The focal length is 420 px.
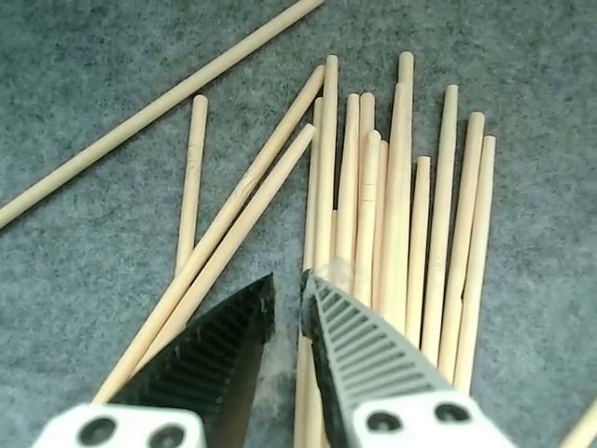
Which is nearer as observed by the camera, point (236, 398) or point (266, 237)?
point (236, 398)

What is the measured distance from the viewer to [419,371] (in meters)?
0.088

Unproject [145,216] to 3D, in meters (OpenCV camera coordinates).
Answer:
(-0.051, -0.001, 0.148)

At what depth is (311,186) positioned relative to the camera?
0.477 ft

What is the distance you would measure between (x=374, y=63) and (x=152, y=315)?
0.117m

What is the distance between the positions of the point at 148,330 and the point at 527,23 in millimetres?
172

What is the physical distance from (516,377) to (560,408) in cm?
1.9

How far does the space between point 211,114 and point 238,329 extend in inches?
3.22

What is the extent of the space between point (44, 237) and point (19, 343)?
0.036 m

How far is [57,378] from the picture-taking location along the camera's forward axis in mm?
141

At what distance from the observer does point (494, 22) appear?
0.511 ft

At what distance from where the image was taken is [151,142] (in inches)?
5.97

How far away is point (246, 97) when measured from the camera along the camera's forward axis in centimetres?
15.4

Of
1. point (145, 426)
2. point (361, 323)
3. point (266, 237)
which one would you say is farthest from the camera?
point (266, 237)

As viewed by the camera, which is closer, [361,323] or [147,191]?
[361,323]

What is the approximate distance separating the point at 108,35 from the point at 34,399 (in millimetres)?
128

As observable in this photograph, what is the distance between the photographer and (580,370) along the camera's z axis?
0.478ft

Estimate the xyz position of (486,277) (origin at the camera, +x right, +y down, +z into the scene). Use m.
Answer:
(0.067, 0.020, 0.147)

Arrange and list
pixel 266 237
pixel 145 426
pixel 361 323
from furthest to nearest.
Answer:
pixel 266 237, pixel 361 323, pixel 145 426

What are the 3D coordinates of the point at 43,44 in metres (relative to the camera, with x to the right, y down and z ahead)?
(-0.090, -0.063, 0.154)

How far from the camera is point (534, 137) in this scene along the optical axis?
0.152 m

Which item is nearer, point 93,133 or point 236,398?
point 236,398

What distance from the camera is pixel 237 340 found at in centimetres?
10.3
